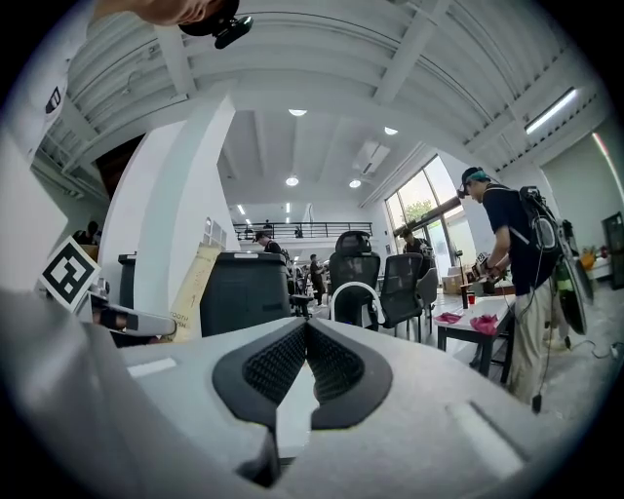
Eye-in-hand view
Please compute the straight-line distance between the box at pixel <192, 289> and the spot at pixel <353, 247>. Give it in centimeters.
91.3
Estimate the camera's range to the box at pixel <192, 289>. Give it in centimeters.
20.9
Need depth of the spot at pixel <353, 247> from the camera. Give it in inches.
38.2
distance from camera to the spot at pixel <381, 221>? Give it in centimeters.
576.0
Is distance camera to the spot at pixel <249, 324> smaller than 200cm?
Yep
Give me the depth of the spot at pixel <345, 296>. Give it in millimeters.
917
